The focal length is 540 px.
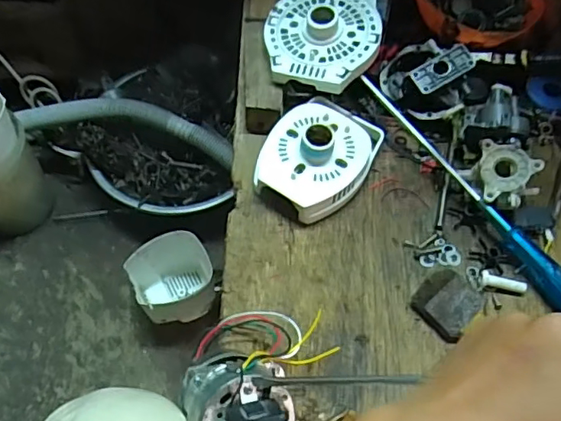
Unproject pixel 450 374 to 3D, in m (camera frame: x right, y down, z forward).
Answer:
(0.083, 0.080, 0.262)

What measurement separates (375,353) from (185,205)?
1.469 feet

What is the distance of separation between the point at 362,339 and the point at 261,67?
0.978 feet

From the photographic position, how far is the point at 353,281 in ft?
1.658

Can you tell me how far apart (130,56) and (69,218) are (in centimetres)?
29.8

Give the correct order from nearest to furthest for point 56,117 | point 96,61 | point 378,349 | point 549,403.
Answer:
point 549,403
point 378,349
point 56,117
point 96,61

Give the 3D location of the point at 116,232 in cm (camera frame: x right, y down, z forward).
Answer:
(-27.1, 3.7, 88.2)

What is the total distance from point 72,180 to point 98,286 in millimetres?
224

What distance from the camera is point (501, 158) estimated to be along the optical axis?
52.3cm

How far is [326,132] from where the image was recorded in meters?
0.524

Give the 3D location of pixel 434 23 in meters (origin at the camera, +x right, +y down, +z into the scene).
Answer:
(0.166, -0.202, 0.602)

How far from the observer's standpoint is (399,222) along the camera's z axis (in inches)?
21.10

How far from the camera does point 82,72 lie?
0.927 m

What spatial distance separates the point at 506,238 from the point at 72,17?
2.382 feet

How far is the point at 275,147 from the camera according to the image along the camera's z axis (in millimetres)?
533

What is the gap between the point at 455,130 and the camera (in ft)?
1.898

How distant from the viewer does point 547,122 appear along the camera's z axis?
58.8 centimetres

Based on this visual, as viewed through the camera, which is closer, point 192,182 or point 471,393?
point 471,393

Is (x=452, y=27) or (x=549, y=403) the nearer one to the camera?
(x=549, y=403)

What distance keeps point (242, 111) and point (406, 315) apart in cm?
26.7

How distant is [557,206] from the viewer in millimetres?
543

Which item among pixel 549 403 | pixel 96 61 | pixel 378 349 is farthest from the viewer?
pixel 96 61
